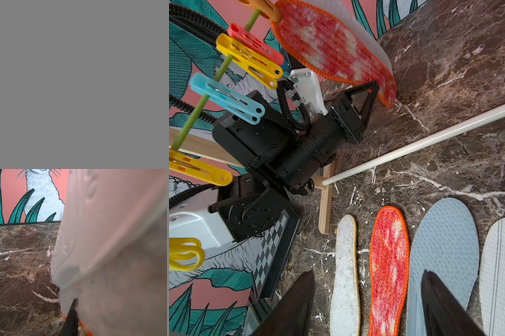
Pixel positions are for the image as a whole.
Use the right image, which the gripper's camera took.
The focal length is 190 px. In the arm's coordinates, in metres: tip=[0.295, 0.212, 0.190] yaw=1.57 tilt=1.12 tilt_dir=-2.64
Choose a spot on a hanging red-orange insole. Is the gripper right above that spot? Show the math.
Hanging red-orange insole: pixel (332, 55)
Going straight down, the gripper lands at: (479, 276)
Error right in the image: about -0.074 m
Error up in the image: about 0.247 m
Image right, in the arm's axes = (cos(yaw), sin(yaw)) = (cos(1.57), sin(1.57)) = (0.001, 1.000)
Image up, in the arm's axes = (-sin(yaw), cos(yaw)) = (-1.000, 0.001)
Move = error right * image right + error up * image up = -0.074 * (0.001, 1.000) + 0.247 * (-1.000, 0.001) = (-0.247, -0.074) m
Target = tip + move = (0.295, 0.212) + (-0.247, -0.074) = (0.048, 0.138) m
Length of the move = sqrt((-0.247)^2 + (-0.074)^2) = 0.258 m
Lined up (within 0.02 m)? 0.258 >= 0.02, so no
